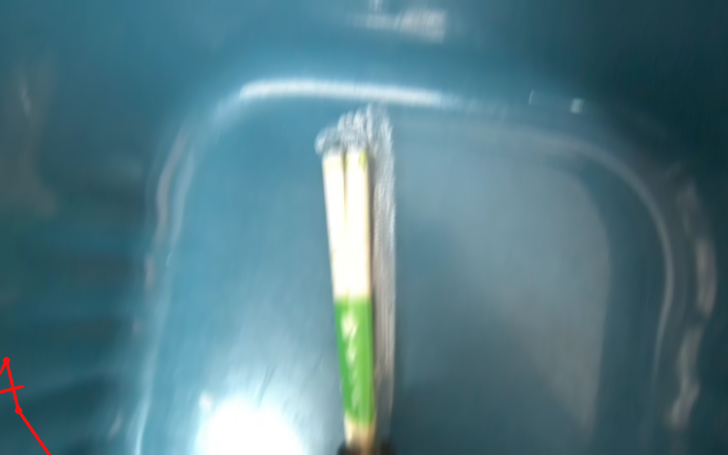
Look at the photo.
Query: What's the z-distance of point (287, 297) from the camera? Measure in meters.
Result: About 0.103 metres.
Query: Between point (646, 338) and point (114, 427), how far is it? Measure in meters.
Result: About 0.139 metres.
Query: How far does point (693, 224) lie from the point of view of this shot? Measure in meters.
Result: About 0.089 metres.
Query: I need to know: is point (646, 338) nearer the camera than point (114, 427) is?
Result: Yes.
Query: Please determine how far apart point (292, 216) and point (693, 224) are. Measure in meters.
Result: About 0.094 metres.
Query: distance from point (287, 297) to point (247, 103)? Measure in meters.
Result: About 0.047 metres.
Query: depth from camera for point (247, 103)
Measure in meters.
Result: About 0.104 metres.
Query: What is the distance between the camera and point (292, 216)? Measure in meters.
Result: About 0.103 metres.
